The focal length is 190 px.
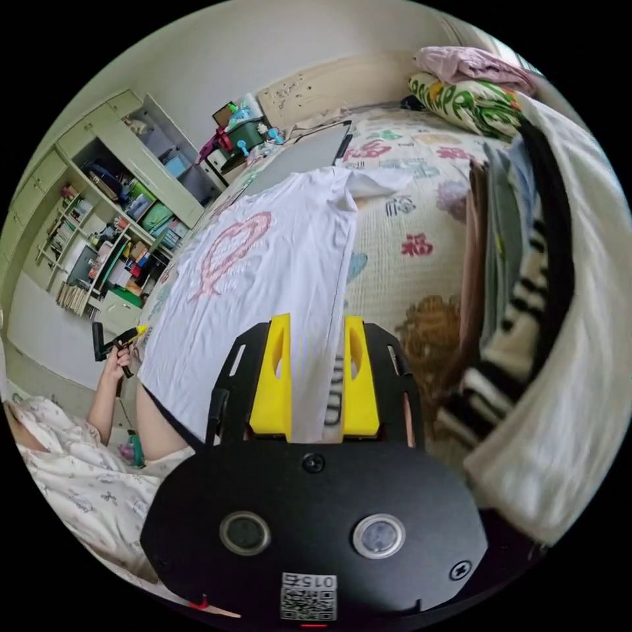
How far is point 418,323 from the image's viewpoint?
0.263 meters

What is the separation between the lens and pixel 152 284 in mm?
2697

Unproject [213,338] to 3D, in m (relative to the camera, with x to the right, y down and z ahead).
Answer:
(-0.247, 0.042, 0.420)

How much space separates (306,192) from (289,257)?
0.994ft

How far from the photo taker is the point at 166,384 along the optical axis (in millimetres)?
444

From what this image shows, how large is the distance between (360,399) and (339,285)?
294mm

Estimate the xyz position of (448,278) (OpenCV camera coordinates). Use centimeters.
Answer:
(23.3, -7.2, 26.6)

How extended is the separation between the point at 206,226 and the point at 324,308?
109.2cm

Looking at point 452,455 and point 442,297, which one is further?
point 442,297

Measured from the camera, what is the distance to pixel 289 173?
2.408 ft

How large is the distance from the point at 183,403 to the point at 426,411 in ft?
1.717

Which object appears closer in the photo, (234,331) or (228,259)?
(234,331)

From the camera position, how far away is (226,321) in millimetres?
421

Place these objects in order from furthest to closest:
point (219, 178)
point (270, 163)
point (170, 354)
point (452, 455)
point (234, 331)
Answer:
point (219, 178) → point (270, 163) → point (170, 354) → point (234, 331) → point (452, 455)

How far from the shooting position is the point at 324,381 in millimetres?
277

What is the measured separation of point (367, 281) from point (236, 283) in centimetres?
33.3

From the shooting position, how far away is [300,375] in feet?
0.967

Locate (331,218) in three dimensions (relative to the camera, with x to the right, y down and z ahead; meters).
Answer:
(0.046, -0.263, 0.436)

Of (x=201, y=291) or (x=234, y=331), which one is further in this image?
(x=201, y=291)

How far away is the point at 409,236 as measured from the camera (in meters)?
0.334

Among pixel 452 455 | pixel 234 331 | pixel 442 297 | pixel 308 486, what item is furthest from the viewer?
pixel 234 331

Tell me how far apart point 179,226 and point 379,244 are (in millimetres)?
3821

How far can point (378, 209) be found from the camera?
40.1 centimetres
